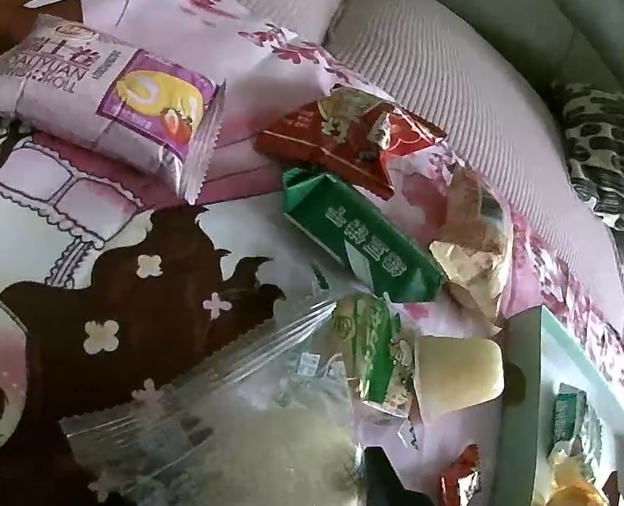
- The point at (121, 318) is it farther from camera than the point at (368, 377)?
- no
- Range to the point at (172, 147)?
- About 14.6 centimetres from the camera.
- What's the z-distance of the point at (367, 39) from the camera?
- 41.0 centimetres or so.
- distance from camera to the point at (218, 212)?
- I'd estimate 17.2 centimetres.
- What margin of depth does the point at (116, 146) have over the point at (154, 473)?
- I'd say 5.6 centimetres.
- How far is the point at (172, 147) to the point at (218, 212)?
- Roughly 3.7 centimetres in a straight line.
